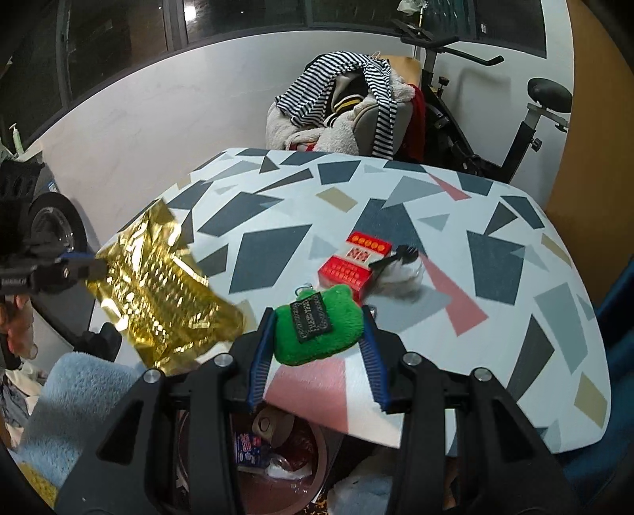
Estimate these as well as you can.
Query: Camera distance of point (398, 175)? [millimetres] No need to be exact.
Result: Approx. 505 mm
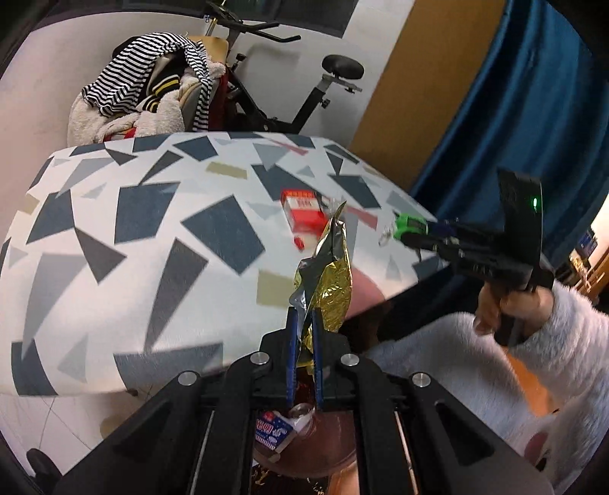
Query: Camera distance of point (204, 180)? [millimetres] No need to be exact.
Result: Approx. 390 mm
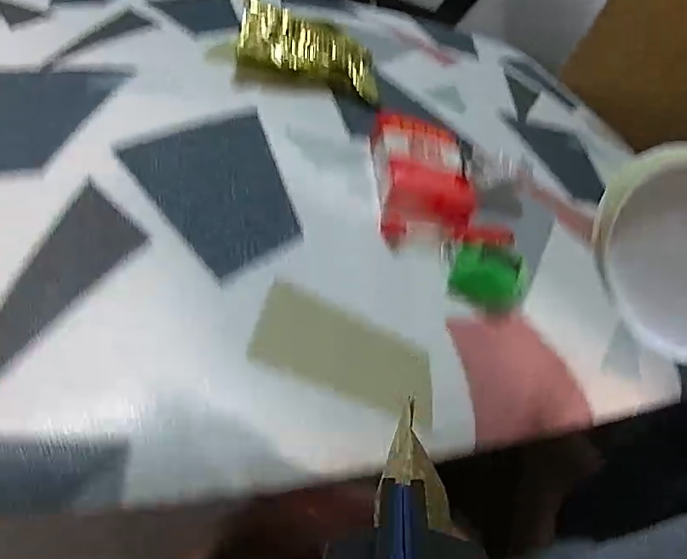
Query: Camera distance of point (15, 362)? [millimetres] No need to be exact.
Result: Approx. 182 mm
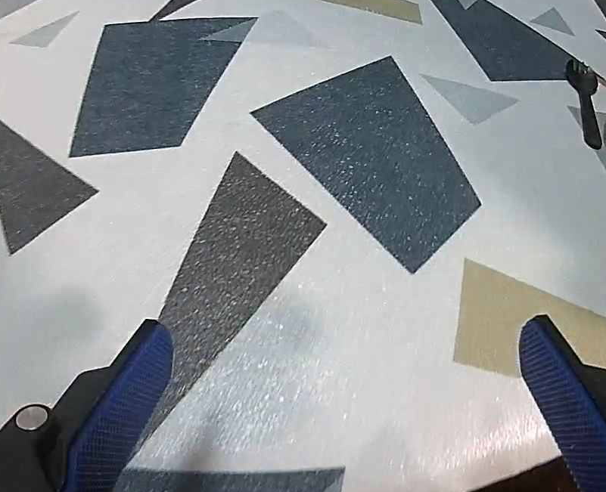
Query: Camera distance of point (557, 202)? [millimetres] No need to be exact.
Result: Approx. 224 mm
